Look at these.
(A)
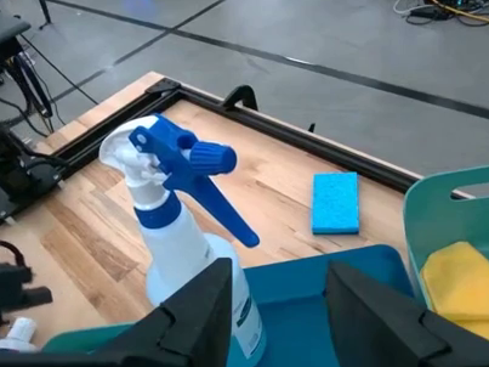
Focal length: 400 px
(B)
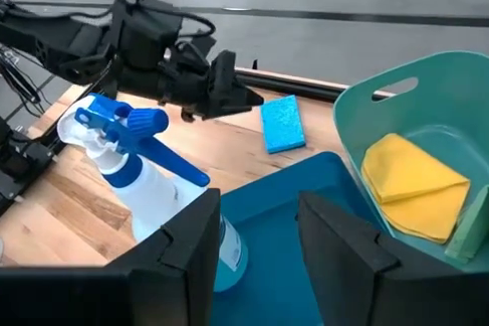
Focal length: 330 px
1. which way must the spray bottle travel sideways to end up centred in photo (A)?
right
